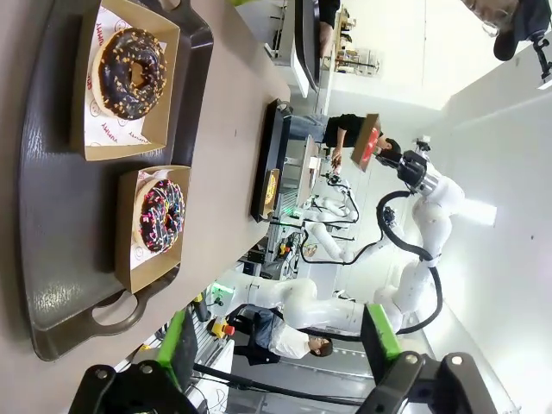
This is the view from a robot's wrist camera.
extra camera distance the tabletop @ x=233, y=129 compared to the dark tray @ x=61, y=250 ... 413 mm.
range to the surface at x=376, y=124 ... 709 mm.
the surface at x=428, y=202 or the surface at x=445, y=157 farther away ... The surface at x=445, y=157.
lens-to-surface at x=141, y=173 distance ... 330 mm.
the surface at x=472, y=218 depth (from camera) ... 2760 mm.
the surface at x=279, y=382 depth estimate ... 3798 mm.
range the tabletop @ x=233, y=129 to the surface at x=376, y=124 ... 341 mm.
